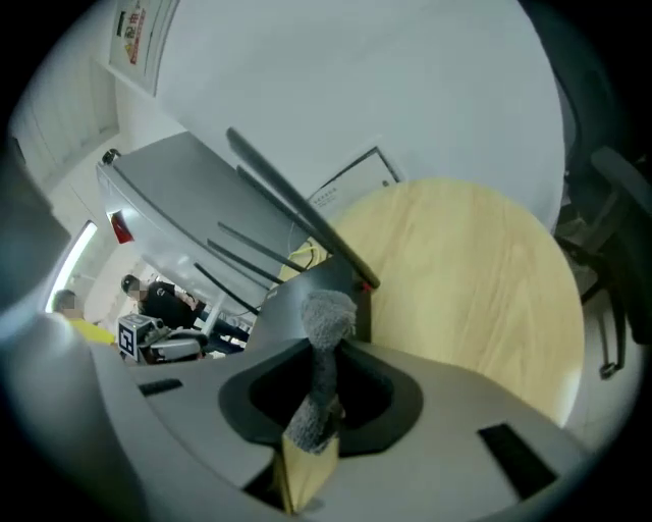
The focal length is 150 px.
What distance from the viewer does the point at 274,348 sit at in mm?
86

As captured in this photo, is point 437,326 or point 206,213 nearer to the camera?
point 437,326

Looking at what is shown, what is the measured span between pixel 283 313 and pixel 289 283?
0.064 meters

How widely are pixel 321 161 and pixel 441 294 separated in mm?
431

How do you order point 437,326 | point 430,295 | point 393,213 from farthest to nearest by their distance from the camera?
point 393,213 > point 430,295 > point 437,326

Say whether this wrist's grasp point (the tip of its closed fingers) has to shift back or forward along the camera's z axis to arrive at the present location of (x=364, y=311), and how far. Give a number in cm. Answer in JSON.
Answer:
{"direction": "forward", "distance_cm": 6.1}

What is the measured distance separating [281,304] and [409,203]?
29.5 centimetres

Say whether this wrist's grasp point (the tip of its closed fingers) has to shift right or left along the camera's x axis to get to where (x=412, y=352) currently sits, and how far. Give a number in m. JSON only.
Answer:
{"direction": "right", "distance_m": 0.090}

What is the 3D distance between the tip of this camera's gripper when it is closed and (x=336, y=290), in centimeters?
8.0

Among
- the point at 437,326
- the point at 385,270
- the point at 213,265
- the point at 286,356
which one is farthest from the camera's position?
the point at 213,265

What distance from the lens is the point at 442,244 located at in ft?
0.526

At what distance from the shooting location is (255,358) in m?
0.068

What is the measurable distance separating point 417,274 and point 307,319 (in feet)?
0.452

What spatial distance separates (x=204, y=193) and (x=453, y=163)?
0.821 metres

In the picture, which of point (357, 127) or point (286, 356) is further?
point (357, 127)

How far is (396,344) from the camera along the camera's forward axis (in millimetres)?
135

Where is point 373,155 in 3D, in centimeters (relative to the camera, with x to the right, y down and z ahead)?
(11.9, -25.0, 32.4)

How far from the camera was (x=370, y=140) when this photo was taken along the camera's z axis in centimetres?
31.7

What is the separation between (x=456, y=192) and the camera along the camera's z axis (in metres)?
0.181

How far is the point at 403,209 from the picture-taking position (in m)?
0.252

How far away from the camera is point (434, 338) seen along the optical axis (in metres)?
0.113

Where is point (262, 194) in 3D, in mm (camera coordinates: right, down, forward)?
(-85, -88, 194)

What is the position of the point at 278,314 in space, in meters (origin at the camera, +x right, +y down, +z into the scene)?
(-0.078, 0.097, 0.249)

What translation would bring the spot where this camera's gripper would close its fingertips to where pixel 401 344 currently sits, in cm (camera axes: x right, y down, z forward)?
(8.4, 3.3, 2.5)

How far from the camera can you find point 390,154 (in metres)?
0.326

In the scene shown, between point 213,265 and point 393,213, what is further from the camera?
point 213,265

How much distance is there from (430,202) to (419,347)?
214mm
